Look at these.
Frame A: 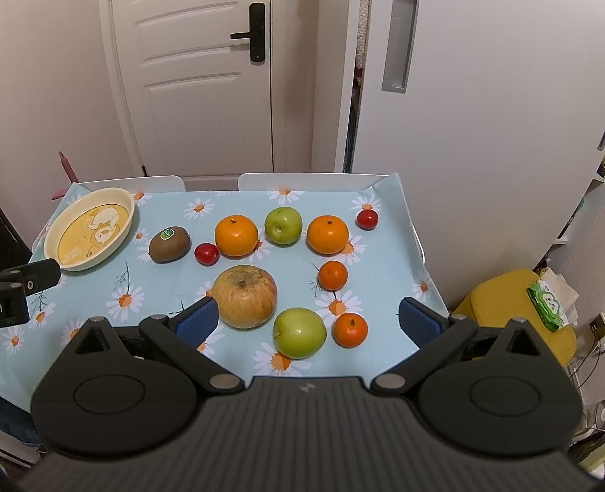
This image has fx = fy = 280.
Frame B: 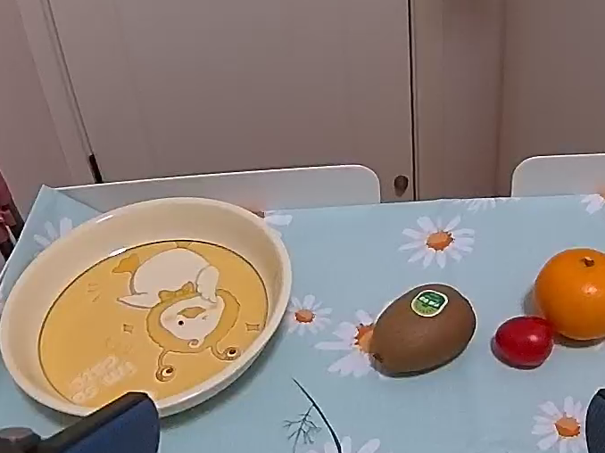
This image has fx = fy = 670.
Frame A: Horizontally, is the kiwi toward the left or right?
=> left
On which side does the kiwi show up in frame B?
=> right
